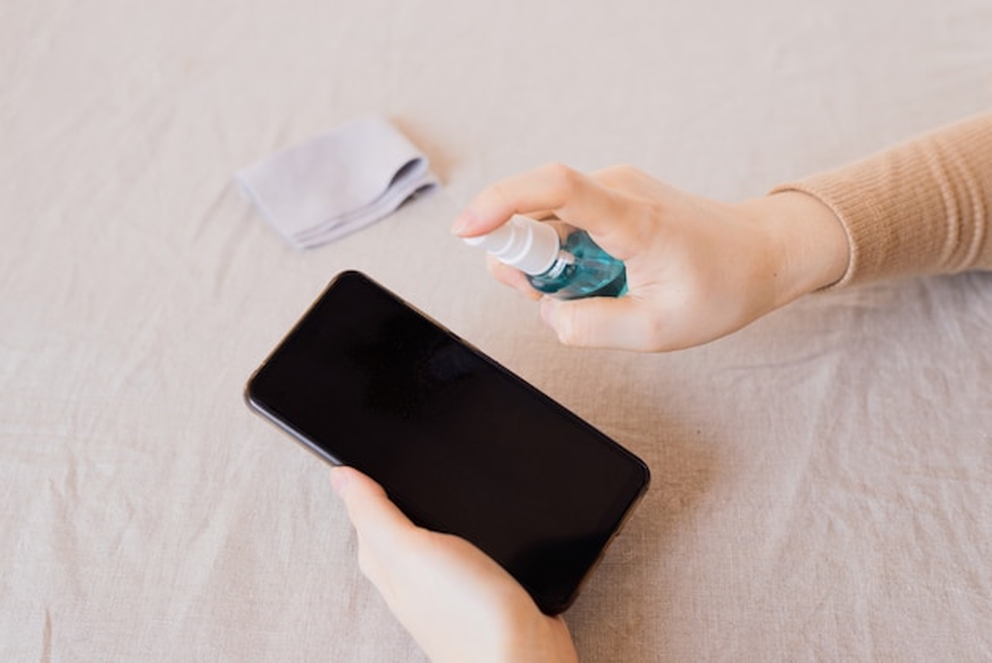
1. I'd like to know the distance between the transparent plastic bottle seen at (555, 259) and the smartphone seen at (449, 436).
about 8.7 centimeters
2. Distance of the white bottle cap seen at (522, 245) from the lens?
about 45.2 centimeters
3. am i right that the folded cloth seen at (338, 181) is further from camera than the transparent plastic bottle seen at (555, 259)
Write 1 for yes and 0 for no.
1
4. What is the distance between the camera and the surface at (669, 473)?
about 52.3 centimeters
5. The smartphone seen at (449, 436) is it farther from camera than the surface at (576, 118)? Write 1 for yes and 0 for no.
0
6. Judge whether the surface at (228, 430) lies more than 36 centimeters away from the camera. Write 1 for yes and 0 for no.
1
